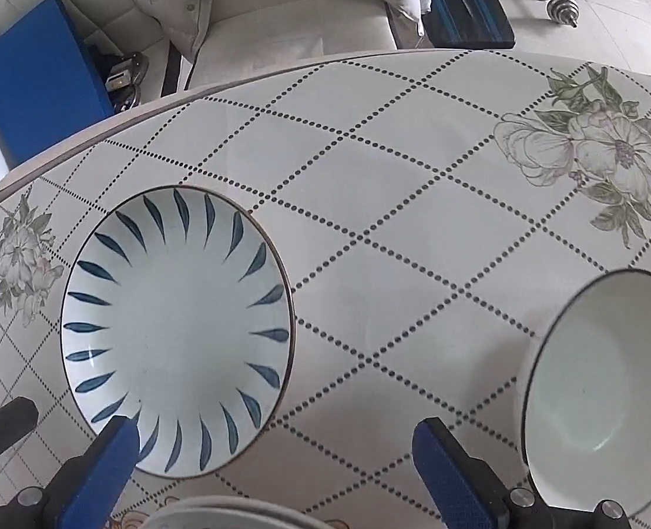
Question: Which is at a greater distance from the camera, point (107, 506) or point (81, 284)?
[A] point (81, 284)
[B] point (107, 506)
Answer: A

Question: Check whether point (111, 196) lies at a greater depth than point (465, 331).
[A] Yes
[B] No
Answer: A

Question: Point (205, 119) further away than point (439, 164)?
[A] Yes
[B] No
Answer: A

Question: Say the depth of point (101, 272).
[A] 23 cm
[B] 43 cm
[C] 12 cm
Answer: A

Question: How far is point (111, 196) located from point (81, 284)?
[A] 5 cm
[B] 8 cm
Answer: B

